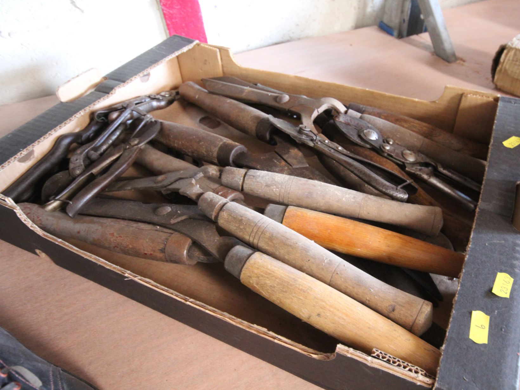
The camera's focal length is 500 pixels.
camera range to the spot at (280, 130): 47.4 centimetres
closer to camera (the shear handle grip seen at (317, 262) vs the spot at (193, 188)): The shear handle grip seen at (317, 262)
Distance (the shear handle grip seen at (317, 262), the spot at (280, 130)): 17.1 centimetres
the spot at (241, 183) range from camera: 41.7 centimetres
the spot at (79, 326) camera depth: 39.1 centimetres
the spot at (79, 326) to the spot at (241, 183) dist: 16.9 centimetres
